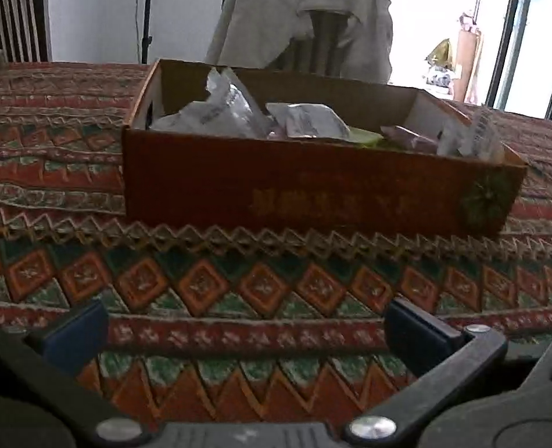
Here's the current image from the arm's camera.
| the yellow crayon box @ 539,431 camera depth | No yellow crayon box visible. |
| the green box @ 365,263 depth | Can't see any green box. |
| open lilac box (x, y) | No open lilac box in view. |
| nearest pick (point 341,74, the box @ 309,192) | The box @ 309,192. |
